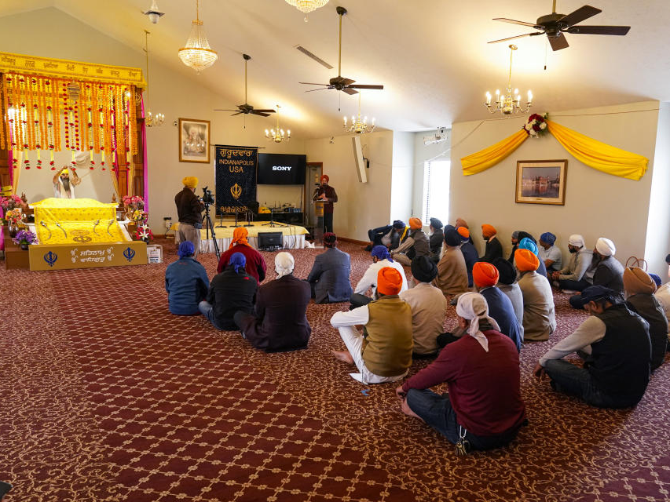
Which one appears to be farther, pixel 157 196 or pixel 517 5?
pixel 157 196

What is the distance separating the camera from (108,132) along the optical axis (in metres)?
9.84

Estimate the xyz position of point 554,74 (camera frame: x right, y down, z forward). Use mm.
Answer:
(2941, -2366, 6509)

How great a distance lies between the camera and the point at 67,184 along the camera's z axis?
10729mm

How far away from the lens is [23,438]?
2840 millimetres

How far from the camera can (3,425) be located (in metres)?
2.98

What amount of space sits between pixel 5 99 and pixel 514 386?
958cm

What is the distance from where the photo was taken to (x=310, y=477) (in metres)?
2.49

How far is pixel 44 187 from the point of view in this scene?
37.3 ft

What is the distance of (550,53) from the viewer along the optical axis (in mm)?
6051

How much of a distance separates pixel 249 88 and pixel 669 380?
1013cm

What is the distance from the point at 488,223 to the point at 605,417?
582cm

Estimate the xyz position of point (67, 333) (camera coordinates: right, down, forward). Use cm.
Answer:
(-252, 78, 471)

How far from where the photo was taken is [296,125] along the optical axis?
1305 cm

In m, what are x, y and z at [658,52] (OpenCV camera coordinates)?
(3.55, -2.18, 5.29)

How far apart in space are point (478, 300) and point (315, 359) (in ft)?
6.32

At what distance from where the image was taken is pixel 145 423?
3.00 metres

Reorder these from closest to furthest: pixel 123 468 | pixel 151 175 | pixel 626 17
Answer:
pixel 123 468 → pixel 626 17 → pixel 151 175

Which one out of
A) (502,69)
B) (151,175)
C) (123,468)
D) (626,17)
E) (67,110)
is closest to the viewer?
(123,468)

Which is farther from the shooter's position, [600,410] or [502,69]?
[502,69]

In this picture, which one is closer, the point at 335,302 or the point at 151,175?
the point at 335,302

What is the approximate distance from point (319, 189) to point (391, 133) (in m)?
2.21

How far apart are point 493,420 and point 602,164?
5.69m
